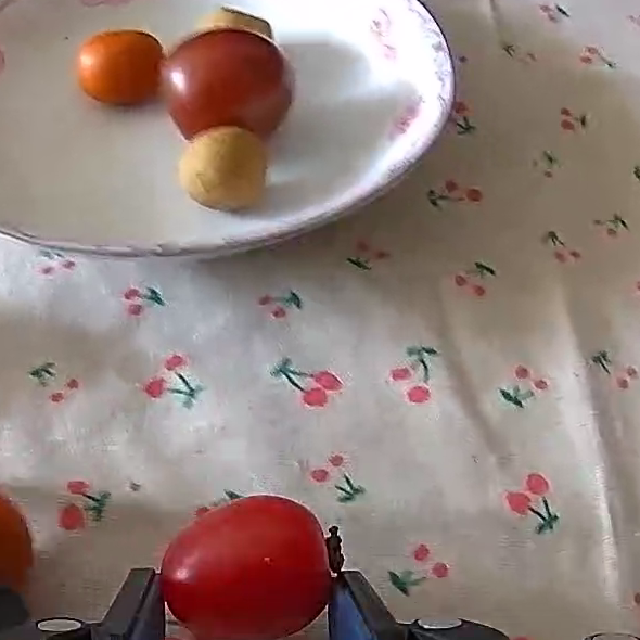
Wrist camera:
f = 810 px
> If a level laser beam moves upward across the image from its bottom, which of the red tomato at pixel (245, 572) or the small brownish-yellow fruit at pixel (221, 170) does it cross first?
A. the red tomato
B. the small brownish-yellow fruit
A
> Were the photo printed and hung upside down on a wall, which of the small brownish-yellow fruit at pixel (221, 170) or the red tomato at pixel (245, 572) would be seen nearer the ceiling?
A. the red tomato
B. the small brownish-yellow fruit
A
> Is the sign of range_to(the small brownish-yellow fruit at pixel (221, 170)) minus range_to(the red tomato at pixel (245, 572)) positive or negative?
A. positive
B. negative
A
